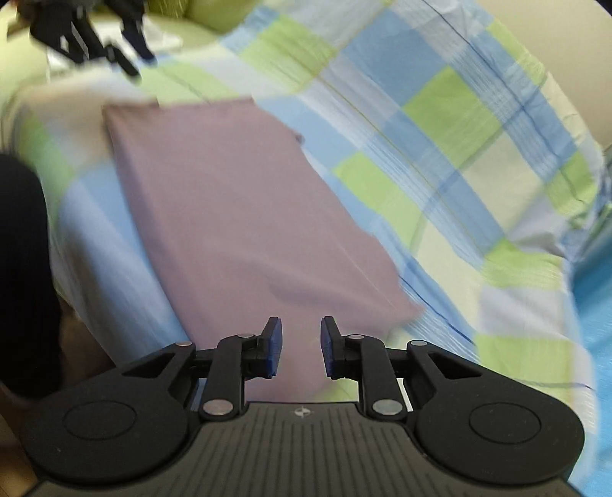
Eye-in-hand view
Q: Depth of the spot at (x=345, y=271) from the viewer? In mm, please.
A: The spot at (x=345, y=271) is at a depth of 304 mm.
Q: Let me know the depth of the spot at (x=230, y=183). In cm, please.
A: From where the picture was taken, the spot at (x=230, y=183) is about 28.5 cm away.
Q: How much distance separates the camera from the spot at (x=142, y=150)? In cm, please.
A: The distance between the lens and the spot at (x=142, y=150) is 24.7 cm.
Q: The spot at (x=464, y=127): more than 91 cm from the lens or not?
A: No
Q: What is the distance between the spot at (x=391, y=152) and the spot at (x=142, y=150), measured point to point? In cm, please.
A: The real-world distance between the spot at (x=391, y=152) and the spot at (x=142, y=150) is approximately 46.3 cm.
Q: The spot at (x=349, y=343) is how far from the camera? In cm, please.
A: In this image, the depth of the spot at (x=349, y=343) is roughly 10.0 cm.
